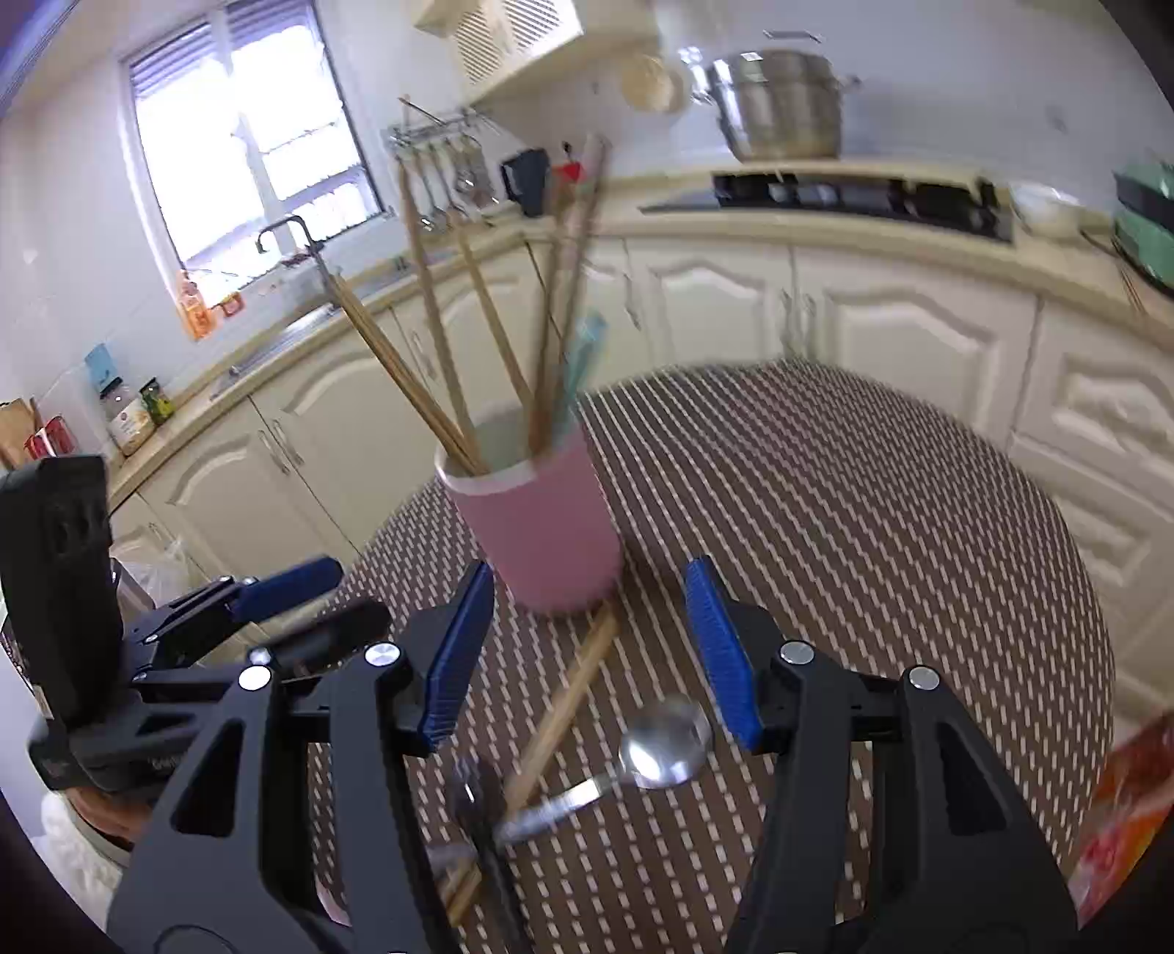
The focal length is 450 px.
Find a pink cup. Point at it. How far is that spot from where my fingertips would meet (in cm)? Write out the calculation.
Where the fingertips would meet: at (593, 577), depth ≈ 12.9 cm
Pink cup: at (540, 521), depth ≈ 22.2 cm
Ahead = object depth − fingertip depth = 22.2 − 12.9 = 9.3 cm
Right of the fingertips ≈ -2.6 cm
Down from the fingertips ≈ -0.2 cm
Straight-line distance = √(ahead² + right² + down²) = √(9.3² + (-2.6)² + (-0.2)²) = 9.7 cm
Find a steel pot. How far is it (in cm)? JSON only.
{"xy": [776, 100], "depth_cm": 61.7}
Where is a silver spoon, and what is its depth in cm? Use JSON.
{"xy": [666, 743], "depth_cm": 18.4}
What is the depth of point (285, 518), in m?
0.99
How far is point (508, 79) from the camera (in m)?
1.15
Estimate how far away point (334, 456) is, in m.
1.04
